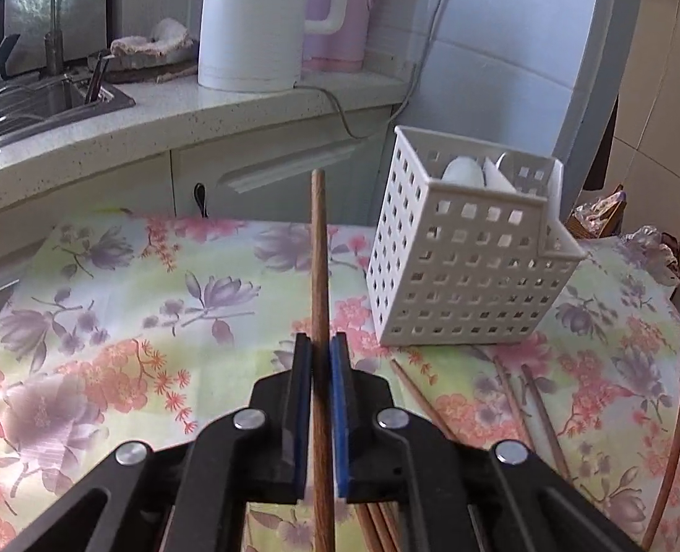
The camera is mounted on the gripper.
Q: I'd like to know how much farther the surface at (169, 104) is than the white basket at (466, 272) from where the camera is.
A: approx. 14.3 centimetres
Q: I'd like to know how much farther the surface at (258, 115) is than the surface at (171, 133) from where the camera is.
A: approx. 7.4 centimetres
Q: I'd like to know how much farther the surface at (90, 5) is than the surface at (169, 351) from where the camera is.
A: approx. 25.8 centimetres
Q: What's the 3D distance the surface at (537, 264) to the white basket at (466, 272)?
A: approx. 5.7 centimetres
Q: Does the surface at (537, 264) lie beyond 58 centimetres of the camera?
A: no
Q: what's the real distance the surface at (164, 406) to the surface at (171, 133)
A: approx. 29.1 centimetres
Q: Estimate how far from the lens the surface at (164, 406) is.
A: approx. 22.4 centimetres
